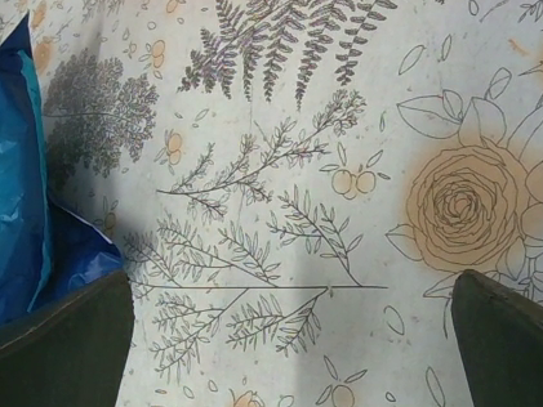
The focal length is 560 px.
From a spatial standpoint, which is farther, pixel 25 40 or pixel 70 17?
pixel 70 17

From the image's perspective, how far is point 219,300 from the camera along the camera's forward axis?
9.35 inches

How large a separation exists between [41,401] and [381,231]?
0.124 m

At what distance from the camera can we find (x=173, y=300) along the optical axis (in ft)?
0.844

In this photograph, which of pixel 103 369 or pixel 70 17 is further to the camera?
pixel 70 17

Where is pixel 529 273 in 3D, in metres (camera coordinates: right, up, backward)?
(0.074, -0.020, -0.156)

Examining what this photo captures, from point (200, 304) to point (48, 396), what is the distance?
0.146 metres

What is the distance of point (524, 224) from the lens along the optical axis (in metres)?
0.160

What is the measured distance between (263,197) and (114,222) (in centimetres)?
10.7

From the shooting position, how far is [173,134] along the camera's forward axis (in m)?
0.280

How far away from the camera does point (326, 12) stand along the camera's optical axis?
0.226m

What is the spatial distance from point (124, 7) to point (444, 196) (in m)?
0.240

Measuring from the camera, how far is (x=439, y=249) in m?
0.176

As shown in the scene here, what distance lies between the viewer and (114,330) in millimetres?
135

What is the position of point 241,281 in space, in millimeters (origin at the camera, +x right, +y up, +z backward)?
(-12, -32, -231)

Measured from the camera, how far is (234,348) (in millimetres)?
227

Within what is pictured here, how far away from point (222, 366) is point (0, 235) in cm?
11.8

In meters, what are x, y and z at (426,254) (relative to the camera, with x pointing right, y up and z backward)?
(0.050, -0.017, -0.179)

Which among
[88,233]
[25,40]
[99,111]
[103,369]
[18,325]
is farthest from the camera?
[99,111]

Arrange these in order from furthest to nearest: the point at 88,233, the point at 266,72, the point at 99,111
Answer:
the point at 99,111
the point at 88,233
the point at 266,72

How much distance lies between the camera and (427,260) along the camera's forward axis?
7.01 inches

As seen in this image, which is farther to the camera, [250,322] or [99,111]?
[99,111]

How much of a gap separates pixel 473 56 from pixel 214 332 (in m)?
0.148
